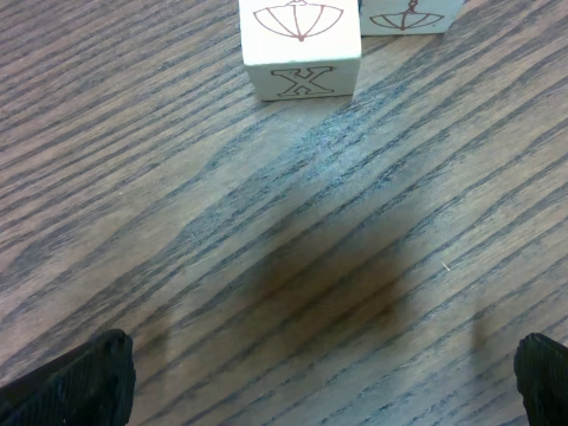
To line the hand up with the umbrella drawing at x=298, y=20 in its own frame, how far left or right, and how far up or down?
Left 0.9 centimetres and up 7.5 centimetres.
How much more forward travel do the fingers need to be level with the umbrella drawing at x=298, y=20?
3.3 centimetres.
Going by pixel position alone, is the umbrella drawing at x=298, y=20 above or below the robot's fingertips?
Above.
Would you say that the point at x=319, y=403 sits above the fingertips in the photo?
No.
